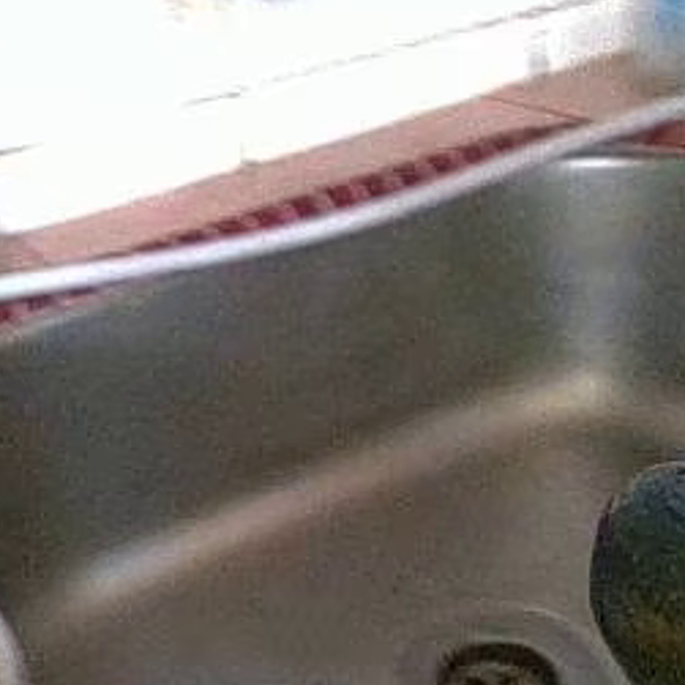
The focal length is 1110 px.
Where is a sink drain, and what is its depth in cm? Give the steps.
Pixel: (506, 680)
Endpoints: (402, 680), (607, 680)
Size in pixels = 607 - 402 = 205 px
True size ≈ 8.2 cm
Distance = focal length × true size / size in pixels = 1110 × 8.2 / 205 = 44.4 cm
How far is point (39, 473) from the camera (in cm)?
47.0
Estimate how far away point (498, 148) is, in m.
0.532
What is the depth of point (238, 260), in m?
0.482
